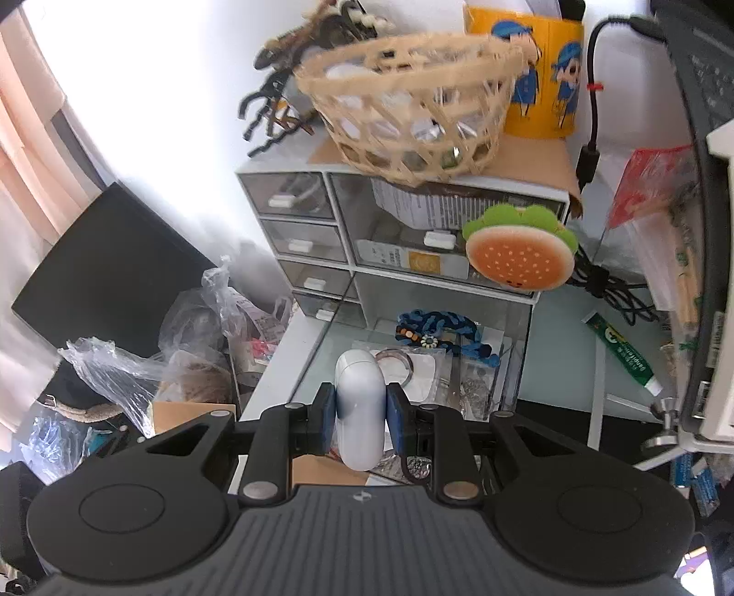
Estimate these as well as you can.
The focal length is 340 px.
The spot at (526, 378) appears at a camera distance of 23.8 centimeters.
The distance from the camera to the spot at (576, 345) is 24.0 centimeters.
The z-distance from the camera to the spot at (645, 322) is 22.7 centimeters.
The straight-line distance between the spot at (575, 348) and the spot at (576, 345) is 0.3 centimeters.
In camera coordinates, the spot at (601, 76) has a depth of 15.0 centimeters.
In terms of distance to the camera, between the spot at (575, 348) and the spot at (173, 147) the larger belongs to the spot at (173, 147).
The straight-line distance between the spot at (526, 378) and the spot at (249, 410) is 23.4 centimeters.
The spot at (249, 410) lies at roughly 28.1 centimeters from the camera.
